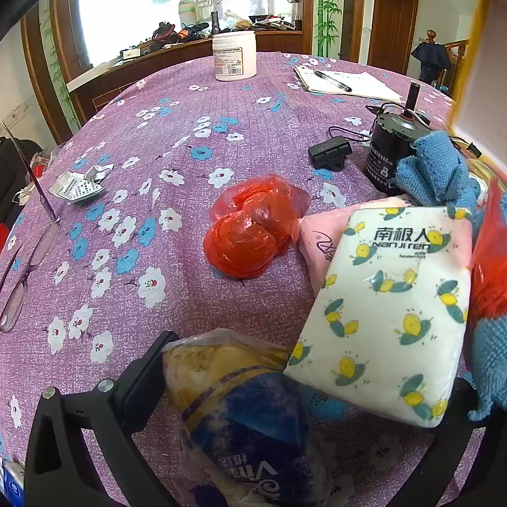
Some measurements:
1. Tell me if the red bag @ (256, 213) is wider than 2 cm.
Yes.
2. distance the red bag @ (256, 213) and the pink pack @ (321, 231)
It comes to 3.3 cm.
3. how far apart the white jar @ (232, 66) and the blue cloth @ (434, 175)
Around 43.6 cm, point to point.
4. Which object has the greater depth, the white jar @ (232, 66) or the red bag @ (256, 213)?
That would be the white jar.
